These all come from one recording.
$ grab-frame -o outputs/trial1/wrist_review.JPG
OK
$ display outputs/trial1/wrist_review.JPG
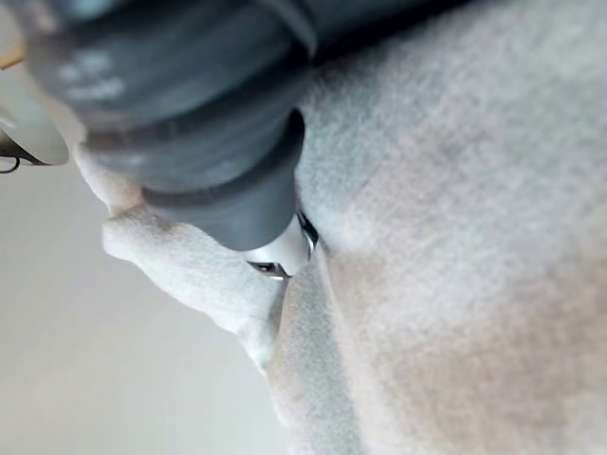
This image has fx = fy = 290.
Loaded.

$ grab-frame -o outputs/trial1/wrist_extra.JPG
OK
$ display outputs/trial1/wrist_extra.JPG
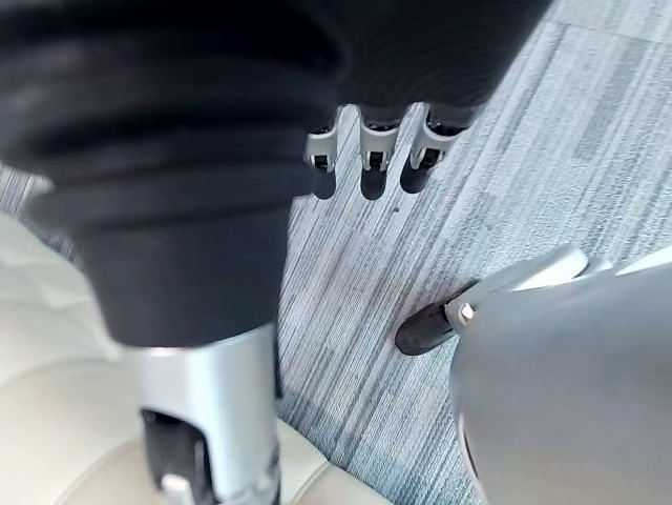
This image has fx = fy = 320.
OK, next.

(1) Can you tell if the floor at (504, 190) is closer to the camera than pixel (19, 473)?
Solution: No.
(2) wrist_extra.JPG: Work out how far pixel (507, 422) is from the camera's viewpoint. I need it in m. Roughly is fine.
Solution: 0.15
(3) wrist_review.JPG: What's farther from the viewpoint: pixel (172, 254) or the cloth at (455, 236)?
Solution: pixel (172, 254)
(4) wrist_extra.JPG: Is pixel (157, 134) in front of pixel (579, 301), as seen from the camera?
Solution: Yes.
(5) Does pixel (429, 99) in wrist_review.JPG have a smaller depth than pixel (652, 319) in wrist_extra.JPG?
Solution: Yes.
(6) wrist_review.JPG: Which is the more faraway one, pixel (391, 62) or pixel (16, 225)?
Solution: pixel (16, 225)
